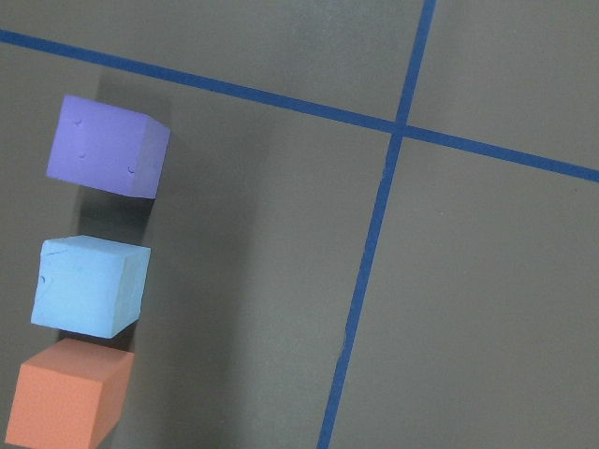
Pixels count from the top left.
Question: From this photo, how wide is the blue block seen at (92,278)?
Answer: 0.079 meters

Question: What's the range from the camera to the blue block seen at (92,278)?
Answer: 0.312 meters

